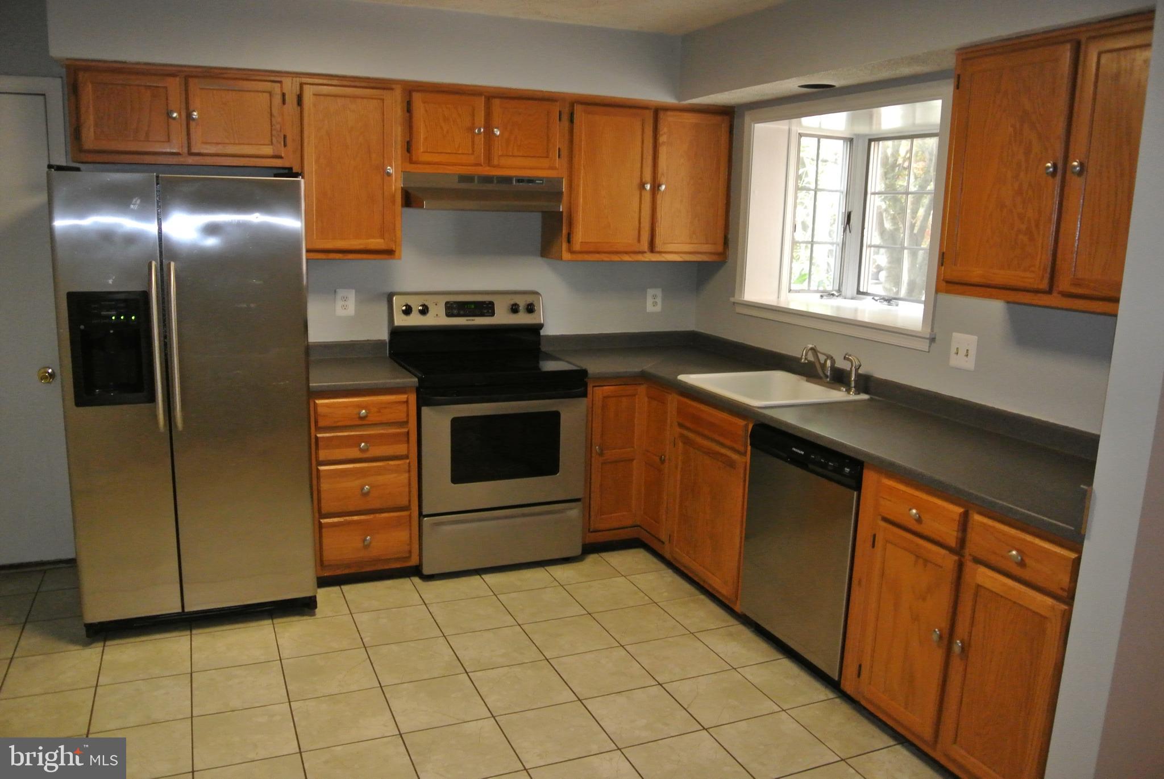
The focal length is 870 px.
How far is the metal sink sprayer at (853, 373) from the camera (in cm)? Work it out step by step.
Edge pixels: (851, 354), (854, 394)
Physical span ≈ 16.7 cm
Span in pixels = sqrt((854 - 851)^2 + (394 - 354)^2) = 40 px
Distance = focal length * physical span / span in pixels = 870 * 16.7 / 40 = 363.2 cm
